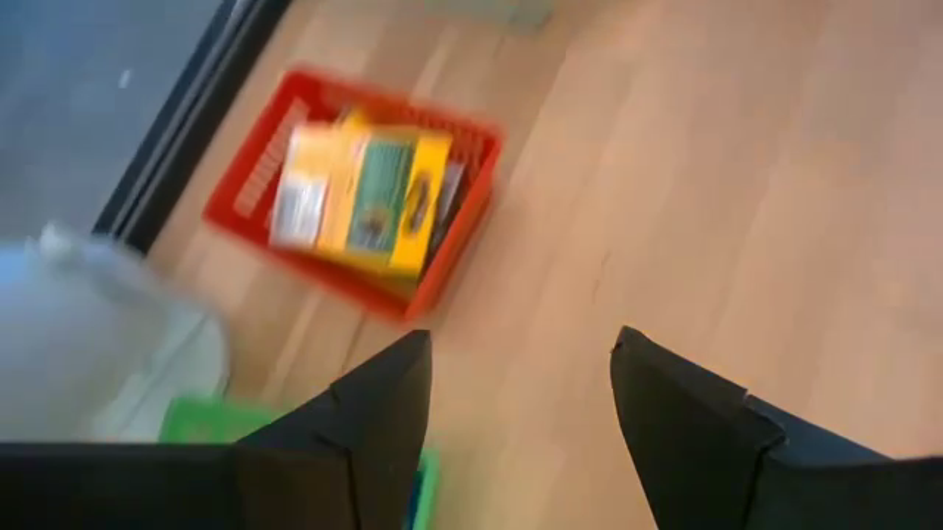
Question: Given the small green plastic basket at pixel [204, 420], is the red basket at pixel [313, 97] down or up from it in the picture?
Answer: up

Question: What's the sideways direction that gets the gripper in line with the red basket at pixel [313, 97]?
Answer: left

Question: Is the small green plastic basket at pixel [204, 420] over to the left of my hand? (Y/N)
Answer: Y.

